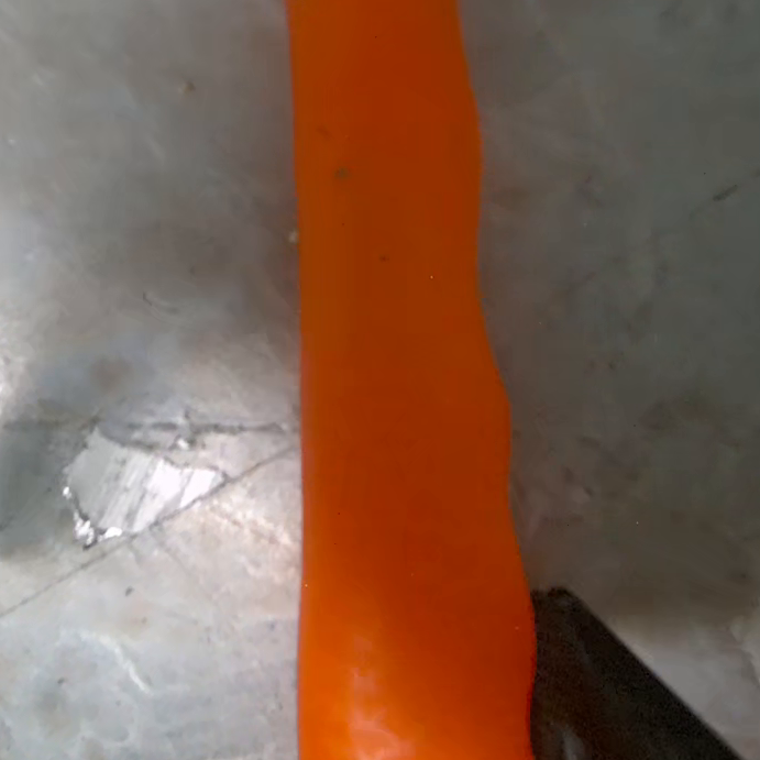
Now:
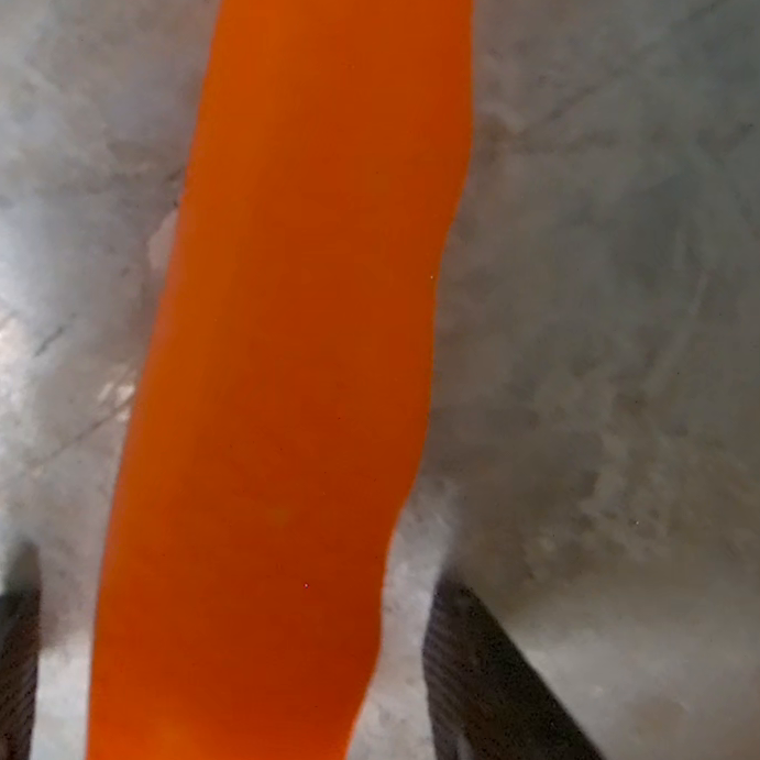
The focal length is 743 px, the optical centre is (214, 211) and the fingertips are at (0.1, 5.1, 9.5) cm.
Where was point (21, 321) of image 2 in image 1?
out of view
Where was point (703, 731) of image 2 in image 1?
out of view
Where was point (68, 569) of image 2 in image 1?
[0, 714]
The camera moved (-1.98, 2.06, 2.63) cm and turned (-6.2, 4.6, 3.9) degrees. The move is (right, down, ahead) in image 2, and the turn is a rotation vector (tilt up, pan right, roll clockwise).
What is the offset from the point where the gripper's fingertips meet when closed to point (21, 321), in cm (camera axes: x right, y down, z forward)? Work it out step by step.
In image 1: out of view, so can't triangulate
Estimated depth ≈ 8.0 cm
Right of the camera = (x - centre x) × depth / focal length = (21 - 214) × 8.0 / 743 = -2.1 cm
Down from the camera = (y - centre y) × depth / focal length = (321 - 211) × 8.0 / 743 = 1.2 cm
From the fingertips = (right, down, depth) - fingertips = (-2.1, 1.2, 8.0) - (0.1, 5.1, 9.5) = (-2.2, -3.9, -1.5) cm
Is that point where the fingertips would close? no
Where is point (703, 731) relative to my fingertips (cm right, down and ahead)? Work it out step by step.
In image 1: out of view, so can't triangulate
Estimated depth ≈ 10.5 cm
Right of the camera ≈ 6.9 cm
Down from the camera ≈ 6.9 cm
From the fingertips = (right, down, depth) - fingertips = (6.9, 6.9, 10.5) - (0.1, 5.1, 9.5) = (6.8, 1.8, 1.0) cm
Is that point where the fingertips would close? no
